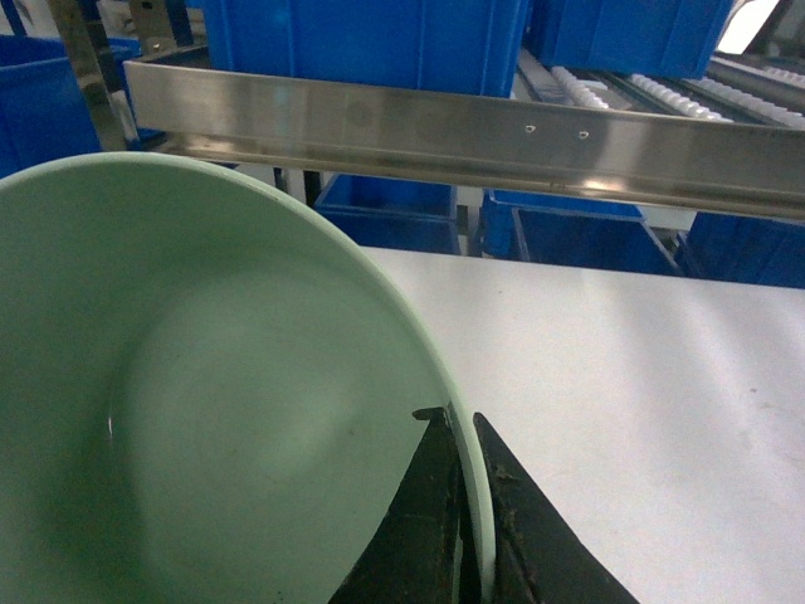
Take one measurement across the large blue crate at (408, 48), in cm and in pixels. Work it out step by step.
Physical size ≈ 32.3 cm
Endpoints: (210, 48), (518, 48)
Size in the image = 518 - 210 = 308 px
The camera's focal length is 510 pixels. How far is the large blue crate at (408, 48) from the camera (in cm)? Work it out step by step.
Distance = focal length * physical size / size in the image = 510 * 32.3 / 308 = 53.5 cm
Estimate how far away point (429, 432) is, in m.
0.083
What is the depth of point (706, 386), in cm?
49.3
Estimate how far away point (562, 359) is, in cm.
50.8
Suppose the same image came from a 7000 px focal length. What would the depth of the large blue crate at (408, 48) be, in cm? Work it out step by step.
Distance = focal length * physical size / size in the image = 7000 * 32.3 / 308 = 734.1 cm
